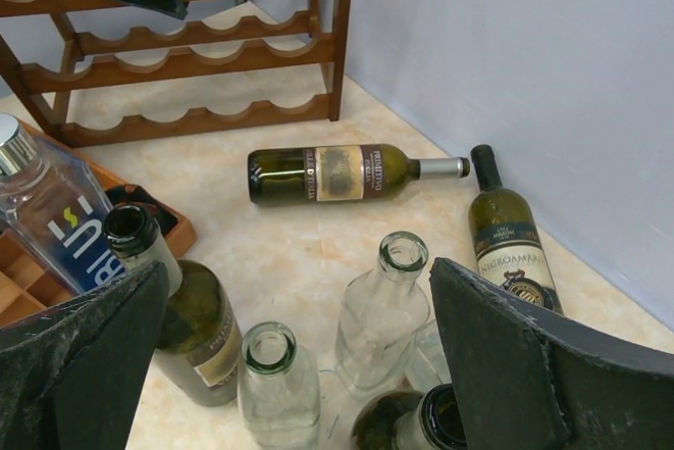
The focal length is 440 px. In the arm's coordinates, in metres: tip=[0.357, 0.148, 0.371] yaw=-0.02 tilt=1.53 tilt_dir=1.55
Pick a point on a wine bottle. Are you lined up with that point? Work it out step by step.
Wine bottle: at (333, 173)
Going straight down, the gripper lands at: (296, 379)
Error right in the picture ≈ 0.042 m
Error up in the picture ≈ 0.298 m
Picture right, in the arm's axes = (cos(yaw), sin(yaw)) = (cos(-0.02), sin(-0.02)) = (1.000, -0.020)
Picture up, in the arm's axes = (-sin(yaw), cos(yaw)) = (0.020, 1.000)
Move = error right * picture right + error up * picture up = 0.042 * (1.000, -0.020) + 0.298 * (0.020, 1.000) = (0.048, 0.297) m
Target = tip + move = (0.357, 0.148) + (0.048, 0.297) = (0.405, 0.445) m
Distance to move = sqrt(0.048^2 + 0.297^2) = 0.301 m
Lined up (within 0.02 m)? 0.301 >= 0.02, so no
